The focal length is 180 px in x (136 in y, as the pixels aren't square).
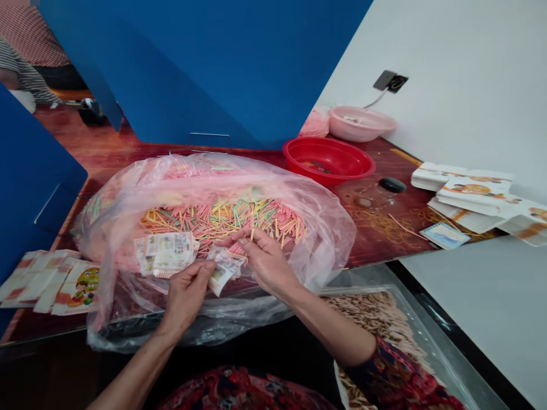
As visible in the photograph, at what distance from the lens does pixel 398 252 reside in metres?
0.56

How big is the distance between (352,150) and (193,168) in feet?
1.92

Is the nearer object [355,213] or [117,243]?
[117,243]

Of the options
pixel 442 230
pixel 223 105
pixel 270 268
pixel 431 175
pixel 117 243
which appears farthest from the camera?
pixel 431 175

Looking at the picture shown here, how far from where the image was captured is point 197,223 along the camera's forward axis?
1.382 ft

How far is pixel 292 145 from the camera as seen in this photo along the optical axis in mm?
658

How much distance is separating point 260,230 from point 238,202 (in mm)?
197

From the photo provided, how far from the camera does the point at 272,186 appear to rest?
0.47 meters

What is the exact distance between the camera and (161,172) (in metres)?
0.38

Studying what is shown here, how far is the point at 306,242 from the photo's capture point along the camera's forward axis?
0.48 m

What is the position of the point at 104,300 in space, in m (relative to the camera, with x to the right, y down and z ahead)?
(-0.279, 0.213, 0.245)

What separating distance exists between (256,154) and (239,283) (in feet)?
2.05

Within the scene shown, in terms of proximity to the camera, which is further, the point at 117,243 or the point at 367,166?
the point at 367,166

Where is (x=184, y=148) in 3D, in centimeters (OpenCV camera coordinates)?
(-34.7, -29.5, 64.0)

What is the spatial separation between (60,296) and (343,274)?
4.127 ft

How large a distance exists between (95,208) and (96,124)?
26.84 inches

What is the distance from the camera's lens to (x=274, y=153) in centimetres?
76.6

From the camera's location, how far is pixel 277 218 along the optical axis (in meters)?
0.49

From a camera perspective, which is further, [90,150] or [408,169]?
[408,169]

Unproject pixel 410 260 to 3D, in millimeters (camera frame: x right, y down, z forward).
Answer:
(782, 433, 1229)

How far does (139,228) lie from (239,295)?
27.7cm

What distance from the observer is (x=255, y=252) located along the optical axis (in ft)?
0.88

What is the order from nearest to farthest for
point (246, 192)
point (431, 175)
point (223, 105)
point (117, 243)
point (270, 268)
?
1. point (270, 268)
2. point (117, 243)
3. point (246, 192)
4. point (223, 105)
5. point (431, 175)
